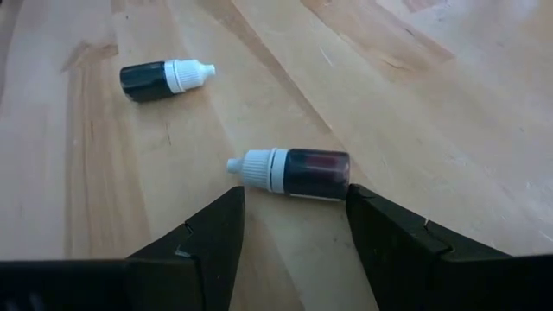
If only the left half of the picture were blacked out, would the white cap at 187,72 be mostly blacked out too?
yes
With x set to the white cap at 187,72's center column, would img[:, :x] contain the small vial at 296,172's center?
no
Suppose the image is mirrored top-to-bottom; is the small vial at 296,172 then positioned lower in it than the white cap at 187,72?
no
